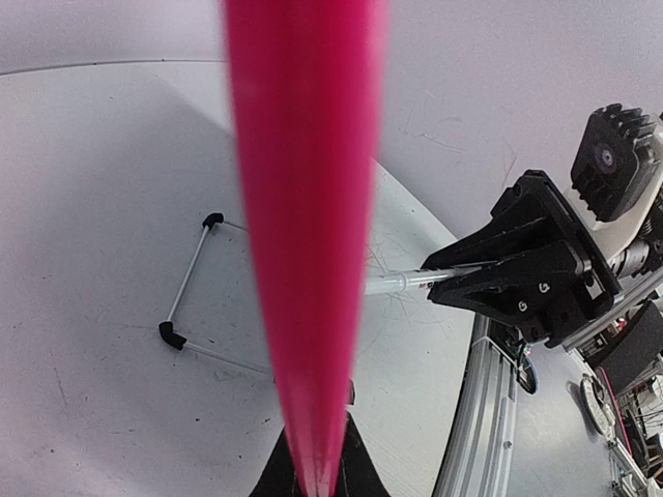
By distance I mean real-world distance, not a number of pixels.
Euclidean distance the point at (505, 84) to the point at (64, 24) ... 30.8 in
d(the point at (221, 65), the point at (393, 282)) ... 26.3 in
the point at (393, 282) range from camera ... 6.2 in
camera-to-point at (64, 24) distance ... 13.6 in
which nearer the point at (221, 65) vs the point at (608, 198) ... The point at (608, 198)
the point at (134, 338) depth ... 9.2 in
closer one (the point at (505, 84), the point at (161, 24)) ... The point at (161, 24)
